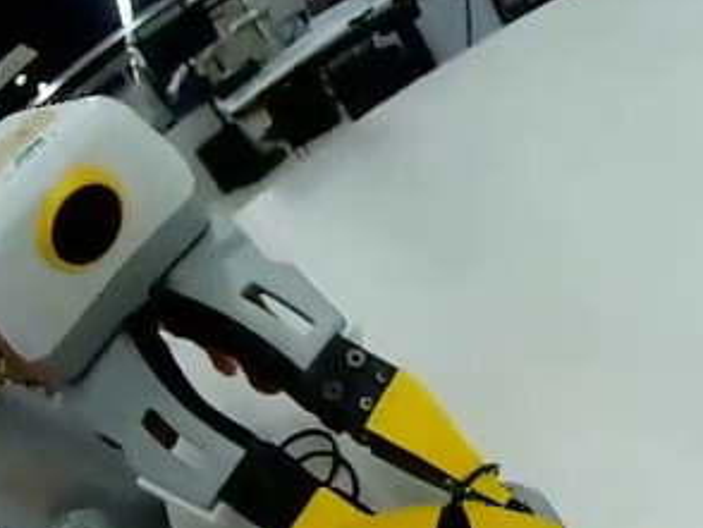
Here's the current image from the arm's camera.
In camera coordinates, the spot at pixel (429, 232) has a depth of 31 centimeters.
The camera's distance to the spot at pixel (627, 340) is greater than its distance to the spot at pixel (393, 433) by 4 centimeters.
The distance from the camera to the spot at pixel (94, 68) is 453 centimeters.
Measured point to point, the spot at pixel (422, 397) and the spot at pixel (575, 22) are 55 centimeters apart.
